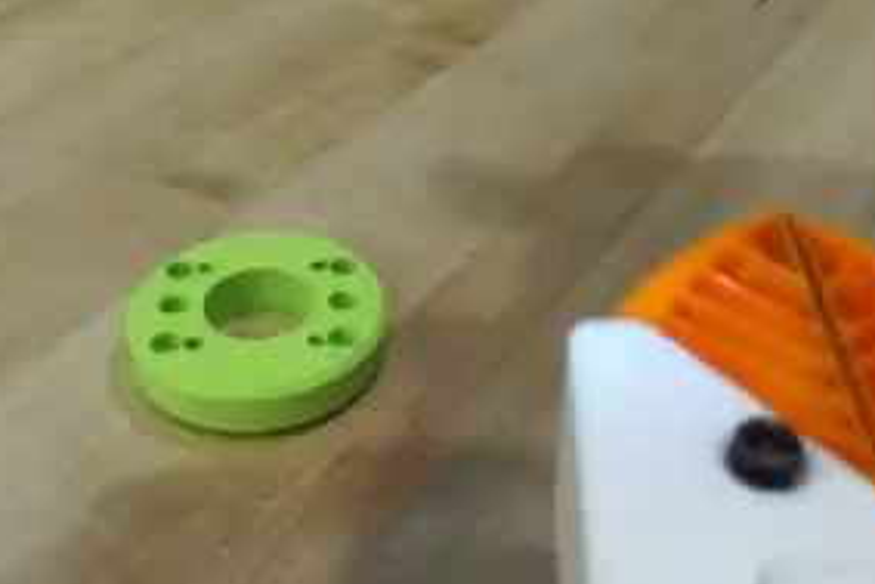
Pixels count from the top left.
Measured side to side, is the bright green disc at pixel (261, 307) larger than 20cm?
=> Nope.
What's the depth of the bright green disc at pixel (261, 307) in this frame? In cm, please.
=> 40.9
